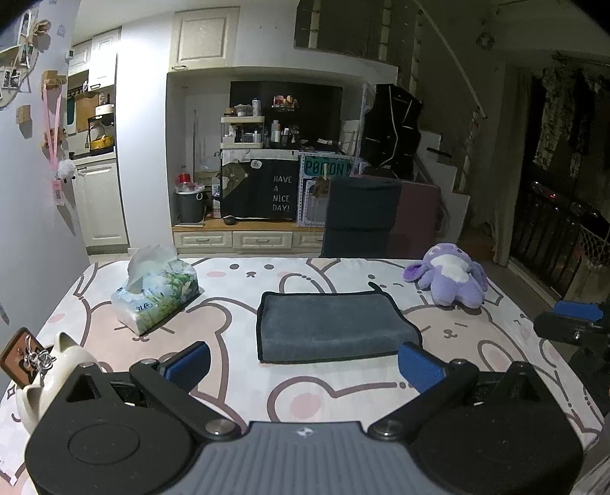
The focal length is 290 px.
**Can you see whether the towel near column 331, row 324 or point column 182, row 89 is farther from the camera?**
Point column 182, row 89.

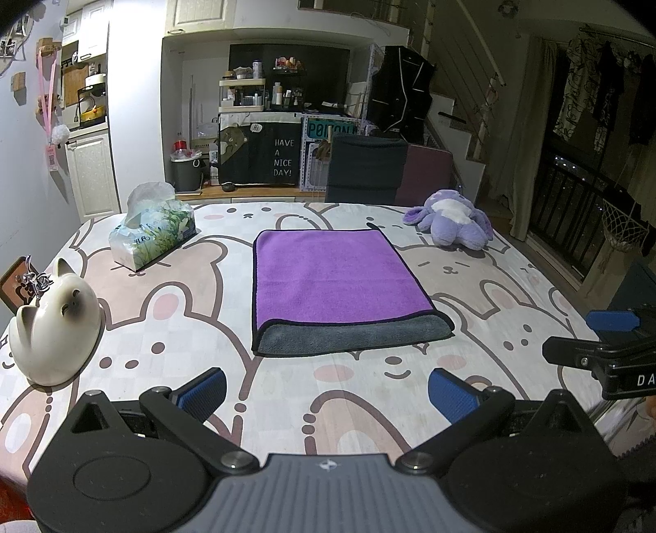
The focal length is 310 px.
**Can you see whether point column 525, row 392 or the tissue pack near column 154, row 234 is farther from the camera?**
The tissue pack near column 154, row 234.

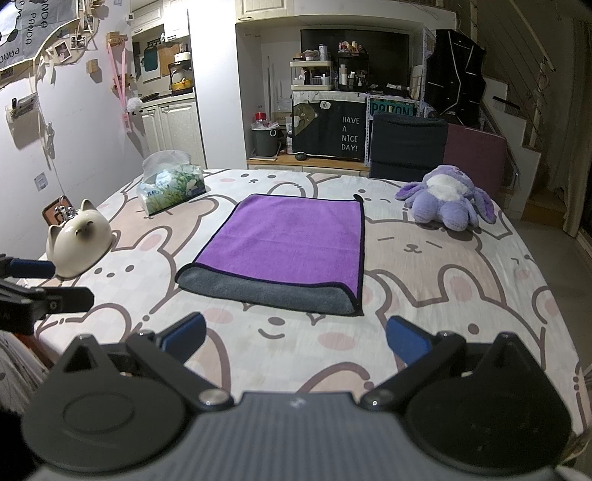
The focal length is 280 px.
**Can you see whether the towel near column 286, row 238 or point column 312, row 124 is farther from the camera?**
Point column 312, row 124.

